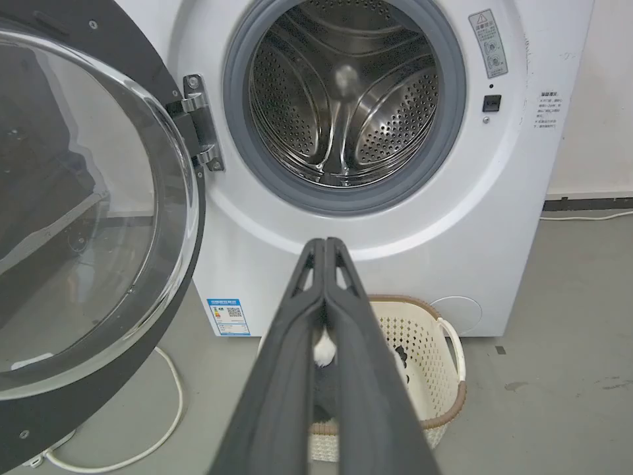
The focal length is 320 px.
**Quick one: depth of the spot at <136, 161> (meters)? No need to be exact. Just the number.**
0.35

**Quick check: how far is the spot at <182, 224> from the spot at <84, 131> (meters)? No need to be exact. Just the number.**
0.13

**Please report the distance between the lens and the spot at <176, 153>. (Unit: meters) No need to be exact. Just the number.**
0.34

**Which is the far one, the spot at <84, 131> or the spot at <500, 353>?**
spot at <500, 353>

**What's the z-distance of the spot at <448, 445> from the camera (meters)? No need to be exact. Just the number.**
0.51

